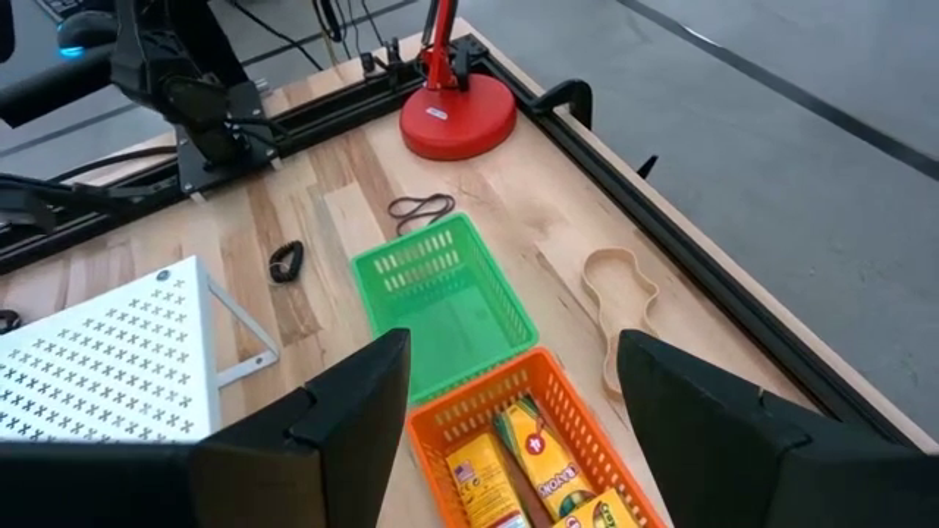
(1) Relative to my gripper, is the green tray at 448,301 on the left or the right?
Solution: Left
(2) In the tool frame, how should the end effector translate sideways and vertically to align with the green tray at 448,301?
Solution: 32 mm to the left and 133 mm down
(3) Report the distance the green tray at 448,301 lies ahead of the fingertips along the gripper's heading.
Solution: About 314 mm
